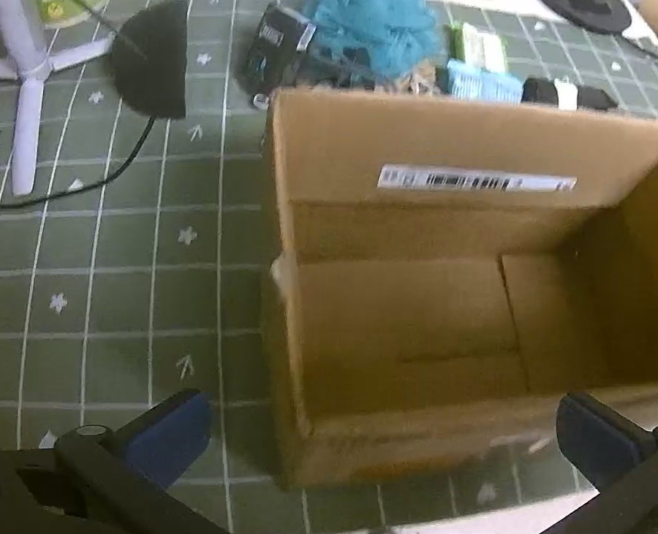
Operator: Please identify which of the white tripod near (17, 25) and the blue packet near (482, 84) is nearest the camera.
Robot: The white tripod
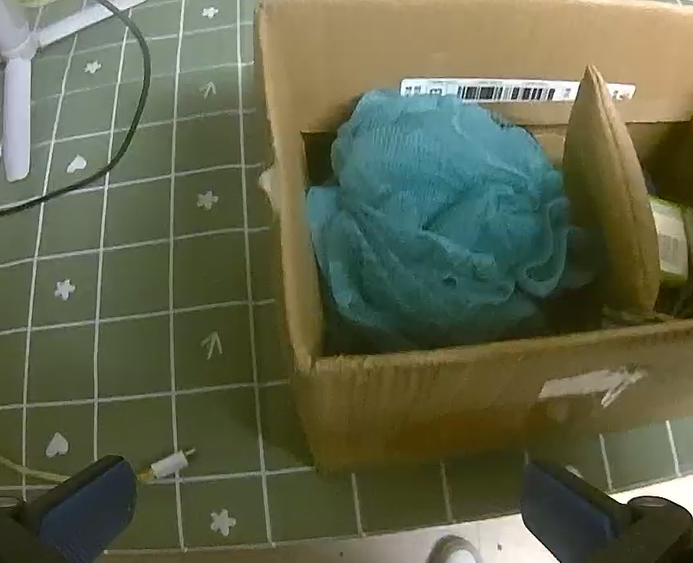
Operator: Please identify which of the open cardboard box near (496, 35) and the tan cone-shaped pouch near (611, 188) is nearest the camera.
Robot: The tan cone-shaped pouch
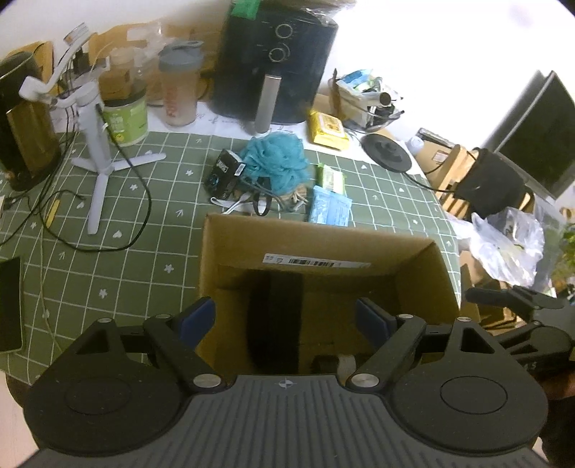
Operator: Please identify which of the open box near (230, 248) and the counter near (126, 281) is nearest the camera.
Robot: The open box
